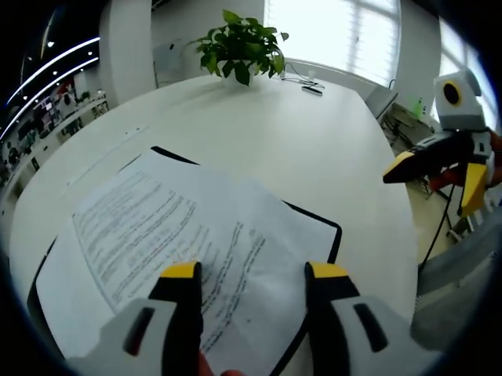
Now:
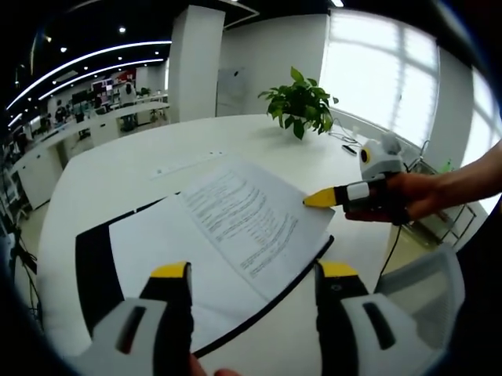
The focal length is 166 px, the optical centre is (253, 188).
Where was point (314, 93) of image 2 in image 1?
[255, 31]
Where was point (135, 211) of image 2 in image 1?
[46, 254]
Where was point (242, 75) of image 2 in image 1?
[178, 46]
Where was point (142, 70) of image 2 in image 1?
[79, 76]
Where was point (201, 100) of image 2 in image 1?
[139, 84]
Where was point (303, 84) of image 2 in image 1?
[238, 23]
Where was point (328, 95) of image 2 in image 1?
[274, 30]
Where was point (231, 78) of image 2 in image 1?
[168, 53]
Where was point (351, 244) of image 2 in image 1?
[370, 229]
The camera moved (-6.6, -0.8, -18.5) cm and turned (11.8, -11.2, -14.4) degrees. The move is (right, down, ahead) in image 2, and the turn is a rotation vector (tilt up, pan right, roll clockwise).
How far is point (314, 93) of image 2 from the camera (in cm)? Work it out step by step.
In image 1: (255, 31)
Lens distortion: too large to triangulate
Estimated depth ≈ 70.8 cm
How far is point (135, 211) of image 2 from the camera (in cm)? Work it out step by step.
In image 1: (46, 254)
Lens distortion: too large to triangulate
Estimated depth ≈ 30.3 cm
